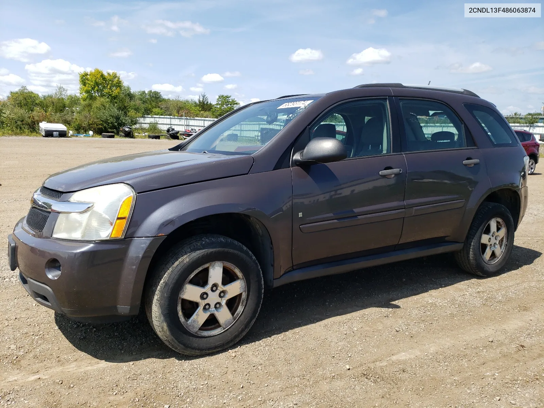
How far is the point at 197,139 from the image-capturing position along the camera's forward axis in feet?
13.9

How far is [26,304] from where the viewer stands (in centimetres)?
366

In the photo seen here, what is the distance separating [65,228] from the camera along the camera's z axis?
8.66 feet

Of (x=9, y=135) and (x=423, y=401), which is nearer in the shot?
(x=423, y=401)

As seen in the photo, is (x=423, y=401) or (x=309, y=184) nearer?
(x=423, y=401)

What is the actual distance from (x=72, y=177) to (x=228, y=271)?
1228 millimetres

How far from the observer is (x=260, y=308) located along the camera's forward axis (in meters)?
3.38

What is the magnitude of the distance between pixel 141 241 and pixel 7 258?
9.46 ft

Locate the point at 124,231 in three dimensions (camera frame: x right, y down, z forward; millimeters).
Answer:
(-867, 161, 2596)

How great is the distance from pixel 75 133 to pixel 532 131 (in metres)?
46.3

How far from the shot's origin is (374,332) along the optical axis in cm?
328

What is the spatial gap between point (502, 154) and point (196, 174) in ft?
10.6

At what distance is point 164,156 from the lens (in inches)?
138

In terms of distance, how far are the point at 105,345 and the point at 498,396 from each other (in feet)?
8.21

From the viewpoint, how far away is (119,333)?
10.7ft

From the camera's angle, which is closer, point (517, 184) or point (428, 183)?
point (428, 183)

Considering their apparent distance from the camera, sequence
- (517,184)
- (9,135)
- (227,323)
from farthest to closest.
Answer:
(9,135) > (517,184) > (227,323)

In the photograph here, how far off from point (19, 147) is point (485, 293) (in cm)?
2256

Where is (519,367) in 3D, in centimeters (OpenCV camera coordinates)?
(157, 103, 280)

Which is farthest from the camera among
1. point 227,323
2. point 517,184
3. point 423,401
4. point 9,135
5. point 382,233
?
point 9,135

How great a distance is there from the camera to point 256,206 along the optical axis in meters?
2.98

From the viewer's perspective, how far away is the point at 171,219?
106 inches

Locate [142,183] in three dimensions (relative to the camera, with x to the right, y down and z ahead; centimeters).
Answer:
(-79, -13, 269)
